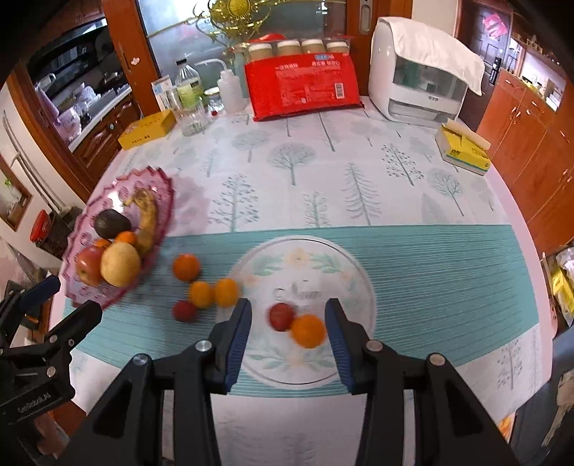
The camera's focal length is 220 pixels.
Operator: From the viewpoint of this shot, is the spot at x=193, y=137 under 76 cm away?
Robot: yes
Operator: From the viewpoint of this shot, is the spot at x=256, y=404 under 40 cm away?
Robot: yes
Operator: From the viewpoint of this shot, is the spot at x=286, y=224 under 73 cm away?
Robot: yes
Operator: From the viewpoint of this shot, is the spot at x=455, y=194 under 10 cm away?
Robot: no
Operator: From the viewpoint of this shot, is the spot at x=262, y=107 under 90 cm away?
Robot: yes
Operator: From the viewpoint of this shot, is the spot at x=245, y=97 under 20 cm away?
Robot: no
